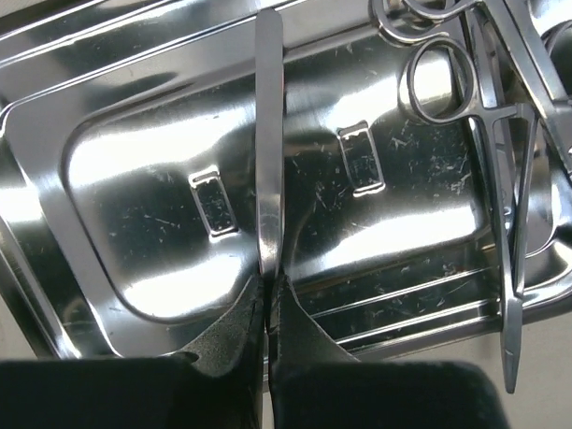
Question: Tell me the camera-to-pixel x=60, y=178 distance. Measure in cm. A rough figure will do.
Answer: about 14 cm

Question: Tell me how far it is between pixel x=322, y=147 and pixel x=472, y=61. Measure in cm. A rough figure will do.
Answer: about 6 cm

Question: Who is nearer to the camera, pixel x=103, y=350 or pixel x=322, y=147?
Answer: pixel x=322, y=147

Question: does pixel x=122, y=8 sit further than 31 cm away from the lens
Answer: no

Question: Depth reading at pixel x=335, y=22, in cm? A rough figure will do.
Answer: about 13 cm

